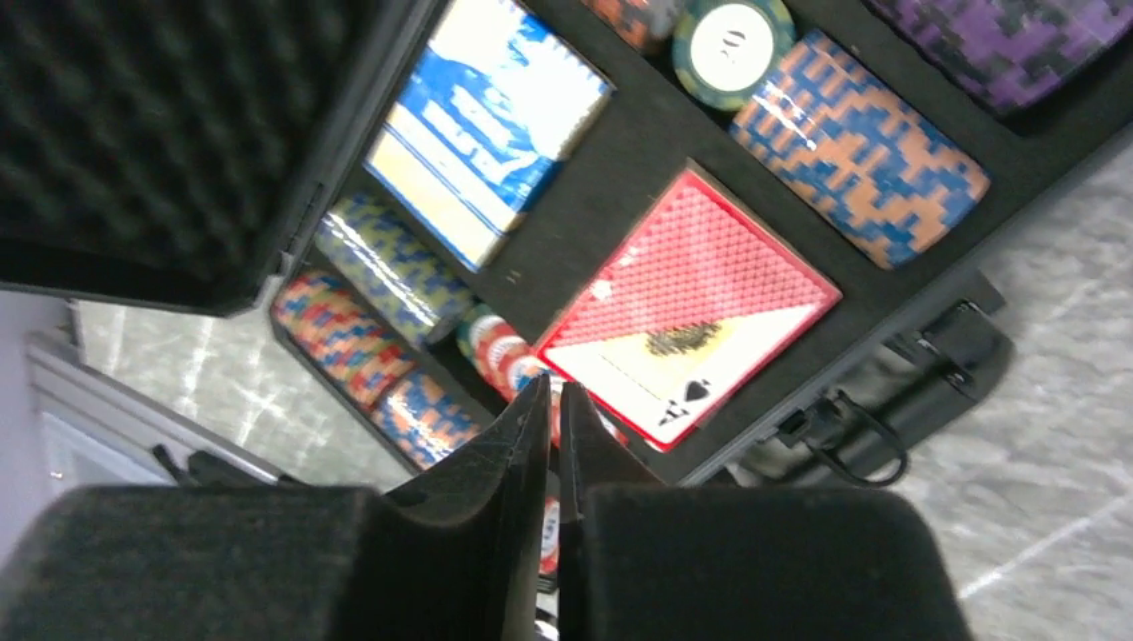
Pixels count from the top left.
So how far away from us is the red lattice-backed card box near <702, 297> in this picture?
Maybe 20.3 centimeters.
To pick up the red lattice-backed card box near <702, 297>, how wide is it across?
Somewhere near 9.1 centimeters.
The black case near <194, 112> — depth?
Depth: 24.0 centimeters.
